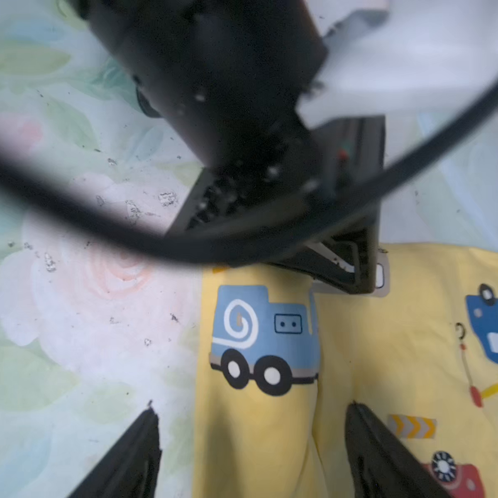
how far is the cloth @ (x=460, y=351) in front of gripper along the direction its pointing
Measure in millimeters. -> 106 mm.
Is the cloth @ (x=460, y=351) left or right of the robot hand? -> Right.
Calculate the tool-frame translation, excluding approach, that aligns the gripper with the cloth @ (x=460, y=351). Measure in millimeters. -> Right: 168 mm; down: 74 mm.
